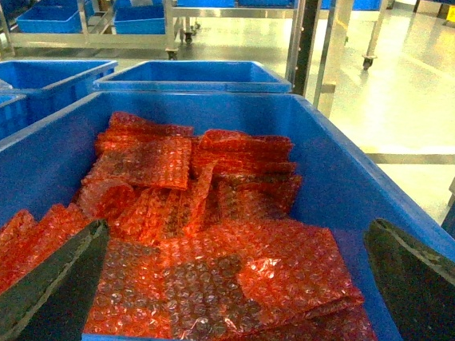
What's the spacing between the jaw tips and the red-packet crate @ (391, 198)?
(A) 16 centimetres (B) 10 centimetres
A
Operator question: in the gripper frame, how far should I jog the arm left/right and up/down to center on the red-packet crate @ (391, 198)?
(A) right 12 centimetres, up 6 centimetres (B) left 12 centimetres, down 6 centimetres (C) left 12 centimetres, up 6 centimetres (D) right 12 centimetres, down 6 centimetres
D
